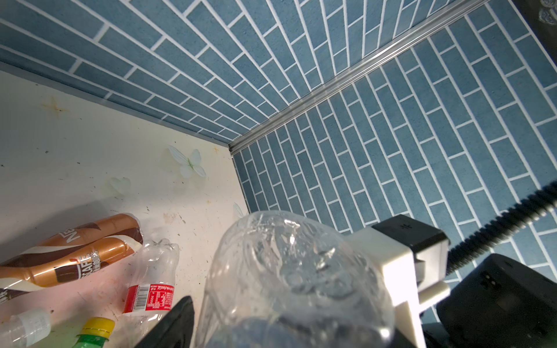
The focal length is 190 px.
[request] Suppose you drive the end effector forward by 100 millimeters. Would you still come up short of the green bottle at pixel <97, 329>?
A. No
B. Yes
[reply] A
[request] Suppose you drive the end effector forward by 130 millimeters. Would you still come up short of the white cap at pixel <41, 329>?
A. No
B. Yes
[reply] A
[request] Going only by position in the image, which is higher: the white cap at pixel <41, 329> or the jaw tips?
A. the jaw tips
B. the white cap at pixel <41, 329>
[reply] A
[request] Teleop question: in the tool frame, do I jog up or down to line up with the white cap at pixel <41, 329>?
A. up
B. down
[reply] B
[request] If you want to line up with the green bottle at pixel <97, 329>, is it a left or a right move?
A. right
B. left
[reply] B
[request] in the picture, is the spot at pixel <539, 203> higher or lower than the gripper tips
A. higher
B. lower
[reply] A
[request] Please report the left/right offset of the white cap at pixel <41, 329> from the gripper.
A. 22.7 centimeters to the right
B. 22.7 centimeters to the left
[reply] B
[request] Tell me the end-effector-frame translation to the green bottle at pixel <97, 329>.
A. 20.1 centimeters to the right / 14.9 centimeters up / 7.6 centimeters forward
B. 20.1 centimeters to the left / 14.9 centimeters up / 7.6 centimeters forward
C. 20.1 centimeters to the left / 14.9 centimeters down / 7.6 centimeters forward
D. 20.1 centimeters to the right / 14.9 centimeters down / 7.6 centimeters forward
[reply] C
